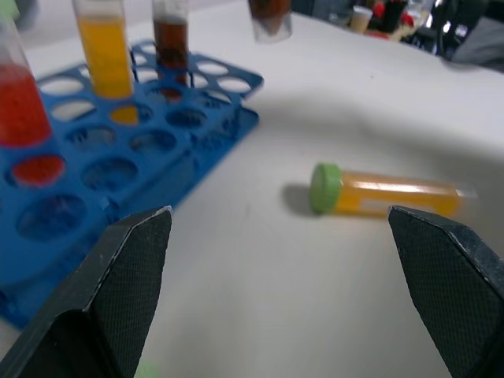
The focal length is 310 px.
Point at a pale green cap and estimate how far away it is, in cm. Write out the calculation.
Pixel: (326, 185)
Opposite edges: (323, 212), (329, 163)
Span in the image = sqrt((329 - 323)^2 + (212 - 163)^2) = 49 px
Real span: about 3.4 cm
Distance from the camera = focal length * real span / span in the image = 310 * 3.4 / 49 = 21.5 cm
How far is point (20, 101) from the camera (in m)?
0.16
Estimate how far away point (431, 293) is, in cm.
7.8
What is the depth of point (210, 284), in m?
0.17
